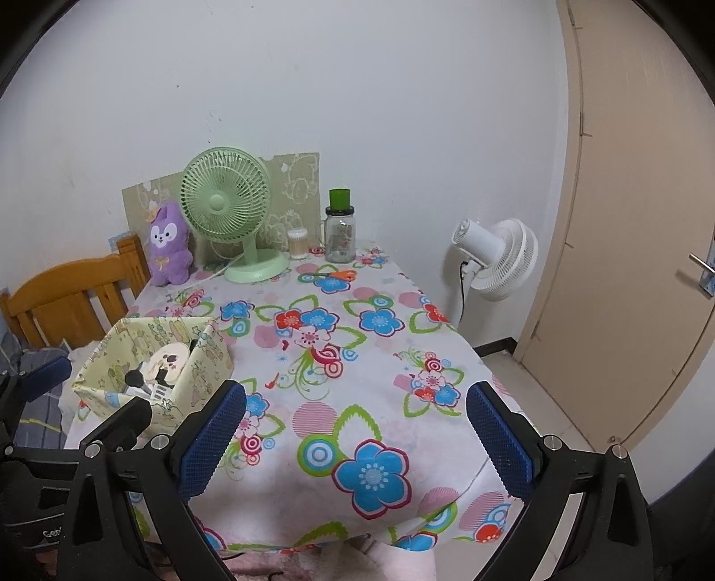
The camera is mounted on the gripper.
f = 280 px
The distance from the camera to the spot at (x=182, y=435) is 6.8 centimetres.
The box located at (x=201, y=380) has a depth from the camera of 28.5 centimetres.
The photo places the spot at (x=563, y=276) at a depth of 98.6 centimetres.
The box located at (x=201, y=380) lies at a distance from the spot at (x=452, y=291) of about 97.4 centimetres.
